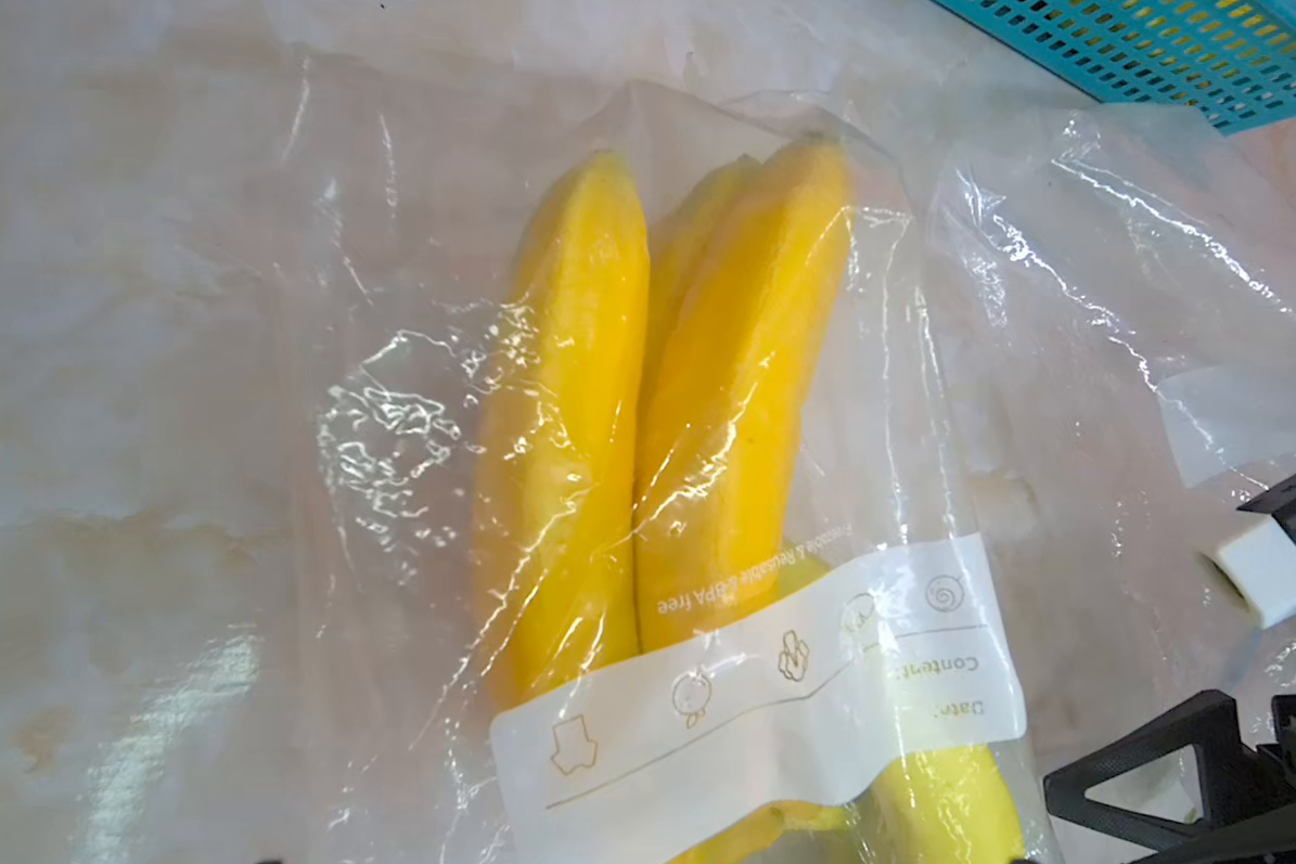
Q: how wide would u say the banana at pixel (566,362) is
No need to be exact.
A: Roughly 36 millimetres.
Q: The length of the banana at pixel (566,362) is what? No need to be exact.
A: Roughly 119 millimetres.
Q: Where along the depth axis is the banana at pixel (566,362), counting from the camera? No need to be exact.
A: Roughly 166 millimetres.
